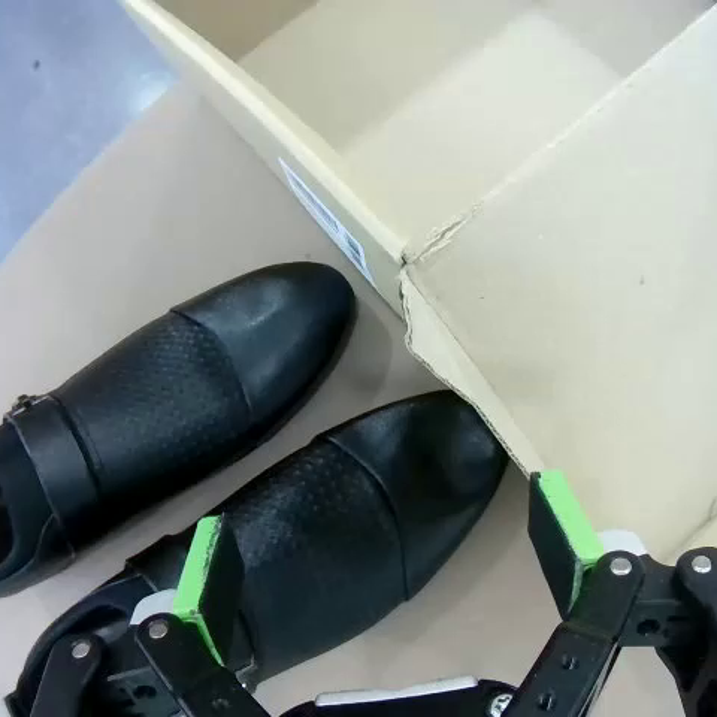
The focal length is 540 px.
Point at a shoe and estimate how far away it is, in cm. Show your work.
Pixel: (197, 387)
Endpoints: (90, 364), (171, 495)
Size in pixels = √((171 - 90)² + (495 - 364)²) = 154 px
True size ≈ 7.3 cm
Distance = focal length × true size / size in pixels = 540 × 7.3 / 154 = 25.6 cm
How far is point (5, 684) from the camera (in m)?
0.32
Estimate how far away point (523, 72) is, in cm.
26.2
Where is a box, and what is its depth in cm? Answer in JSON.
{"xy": [537, 175], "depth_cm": 14.8}
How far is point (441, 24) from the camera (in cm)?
27.7
